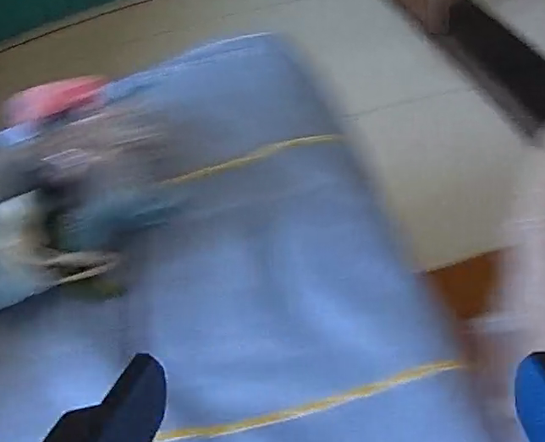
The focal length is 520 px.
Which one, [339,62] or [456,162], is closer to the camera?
[456,162]

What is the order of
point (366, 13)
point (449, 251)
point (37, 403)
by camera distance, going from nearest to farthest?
point (37, 403) → point (449, 251) → point (366, 13)

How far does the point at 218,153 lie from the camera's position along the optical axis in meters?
0.303

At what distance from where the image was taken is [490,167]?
872mm

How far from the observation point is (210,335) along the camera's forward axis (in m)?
0.223

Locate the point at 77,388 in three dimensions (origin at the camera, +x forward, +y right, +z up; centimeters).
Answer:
(21.7, -9.0, -7.5)

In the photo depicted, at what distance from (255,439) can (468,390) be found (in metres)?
0.085

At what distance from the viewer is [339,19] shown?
4.259ft

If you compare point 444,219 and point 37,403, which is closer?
point 37,403

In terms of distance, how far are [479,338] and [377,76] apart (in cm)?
97.1

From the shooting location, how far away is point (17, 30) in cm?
146.4

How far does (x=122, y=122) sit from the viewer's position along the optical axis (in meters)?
0.254

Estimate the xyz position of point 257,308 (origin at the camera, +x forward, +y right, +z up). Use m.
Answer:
(0.229, -0.007, -0.038)

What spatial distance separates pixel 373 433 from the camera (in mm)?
181

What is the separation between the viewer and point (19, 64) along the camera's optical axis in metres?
1.409

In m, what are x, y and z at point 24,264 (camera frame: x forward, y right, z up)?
(0.224, -0.116, -0.020)

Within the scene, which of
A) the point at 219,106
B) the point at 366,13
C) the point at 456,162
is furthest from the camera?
the point at 366,13

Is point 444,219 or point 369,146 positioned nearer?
point 444,219

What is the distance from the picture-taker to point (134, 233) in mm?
274

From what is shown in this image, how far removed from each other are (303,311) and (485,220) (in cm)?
66.4

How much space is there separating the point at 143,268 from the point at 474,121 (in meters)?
0.870

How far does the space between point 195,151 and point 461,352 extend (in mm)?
191

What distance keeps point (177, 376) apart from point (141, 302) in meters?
0.046
